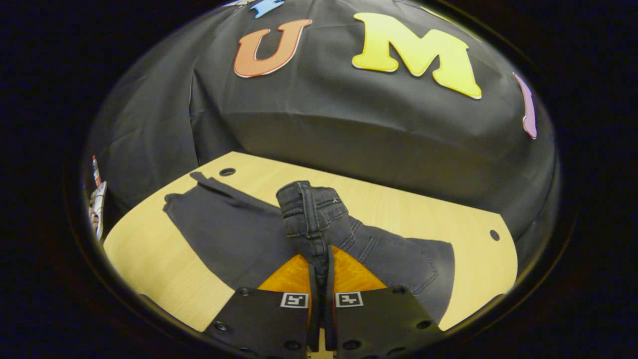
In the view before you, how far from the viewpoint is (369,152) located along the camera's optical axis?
0.435 meters

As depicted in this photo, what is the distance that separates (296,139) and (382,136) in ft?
0.849

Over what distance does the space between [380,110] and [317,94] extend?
16.9cm

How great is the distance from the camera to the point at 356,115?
1.192 feet

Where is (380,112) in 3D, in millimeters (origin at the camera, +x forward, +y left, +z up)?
(343, -151, 199)

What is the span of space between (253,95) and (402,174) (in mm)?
559

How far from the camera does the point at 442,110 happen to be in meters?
0.281

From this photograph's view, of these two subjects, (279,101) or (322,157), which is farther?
(322,157)

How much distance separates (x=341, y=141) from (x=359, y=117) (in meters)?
0.098

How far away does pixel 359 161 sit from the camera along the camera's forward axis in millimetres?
468

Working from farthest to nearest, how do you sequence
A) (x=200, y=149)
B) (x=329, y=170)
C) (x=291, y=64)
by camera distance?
1. (x=200, y=149)
2. (x=329, y=170)
3. (x=291, y=64)

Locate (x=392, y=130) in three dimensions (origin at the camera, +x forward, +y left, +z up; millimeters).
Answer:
(363, -186, 154)

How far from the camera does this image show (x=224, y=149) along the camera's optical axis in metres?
0.651

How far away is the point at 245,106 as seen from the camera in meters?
0.445

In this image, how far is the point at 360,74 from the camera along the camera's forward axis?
29.9cm

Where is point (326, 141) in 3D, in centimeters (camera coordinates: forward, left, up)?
(45.2, -2.0, 13.9)

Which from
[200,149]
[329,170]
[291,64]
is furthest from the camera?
[200,149]

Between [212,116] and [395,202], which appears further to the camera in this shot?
[212,116]

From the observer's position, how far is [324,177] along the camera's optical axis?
18.82 inches

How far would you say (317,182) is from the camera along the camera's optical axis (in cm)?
44.9

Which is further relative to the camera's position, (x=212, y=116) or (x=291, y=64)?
(x=212, y=116)

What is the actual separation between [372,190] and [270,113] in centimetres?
40.2

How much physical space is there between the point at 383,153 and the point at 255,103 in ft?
1.425
